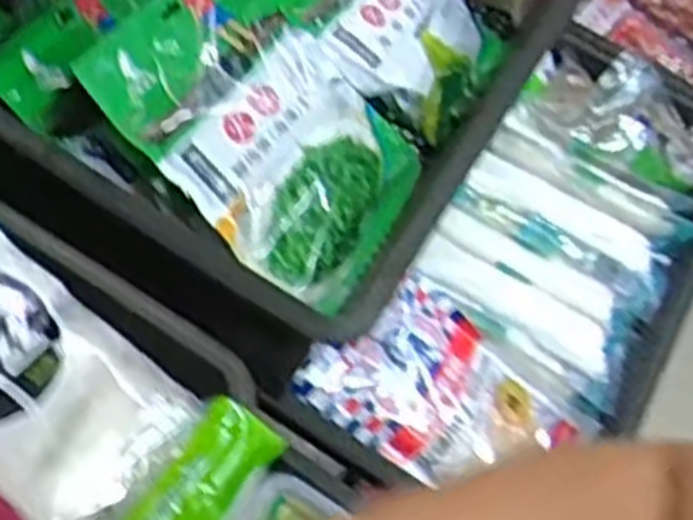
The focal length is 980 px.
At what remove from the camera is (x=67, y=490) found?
1.591 ft

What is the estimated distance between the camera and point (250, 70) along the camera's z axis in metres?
0.66

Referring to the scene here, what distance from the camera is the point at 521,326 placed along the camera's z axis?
3.116 ft

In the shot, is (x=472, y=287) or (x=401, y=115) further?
(x=472, y=287)

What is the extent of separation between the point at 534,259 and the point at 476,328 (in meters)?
0.12

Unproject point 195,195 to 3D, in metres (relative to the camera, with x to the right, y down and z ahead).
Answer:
(-0.097, -0.041, 0.619)

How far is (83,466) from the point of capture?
0.49 m

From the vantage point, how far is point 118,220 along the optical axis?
61.6cm

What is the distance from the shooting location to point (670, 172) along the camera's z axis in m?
1.08

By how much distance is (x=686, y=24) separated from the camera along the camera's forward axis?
1.29 meters

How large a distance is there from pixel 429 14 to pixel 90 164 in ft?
1.16

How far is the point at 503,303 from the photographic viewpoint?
3.145 feet

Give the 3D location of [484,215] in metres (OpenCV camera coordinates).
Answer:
(0.134, -0.045, 0.998)

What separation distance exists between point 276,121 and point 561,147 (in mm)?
483

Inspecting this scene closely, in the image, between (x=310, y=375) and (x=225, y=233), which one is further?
(x=310, y=375)

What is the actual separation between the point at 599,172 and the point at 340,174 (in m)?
0.45

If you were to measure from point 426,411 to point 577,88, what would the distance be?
44.3cm

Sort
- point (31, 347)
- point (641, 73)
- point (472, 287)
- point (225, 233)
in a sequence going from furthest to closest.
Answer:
point (641, 73), point (472, 287), point (225, 233), point (31, 347)

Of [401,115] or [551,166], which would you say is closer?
[401,115]

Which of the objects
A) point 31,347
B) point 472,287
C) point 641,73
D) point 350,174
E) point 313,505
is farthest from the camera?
point 641,73

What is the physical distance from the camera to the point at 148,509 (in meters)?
0.51

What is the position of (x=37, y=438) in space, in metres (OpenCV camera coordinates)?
(-0.159, 0.092, 0.489)

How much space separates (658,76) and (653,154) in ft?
0.28
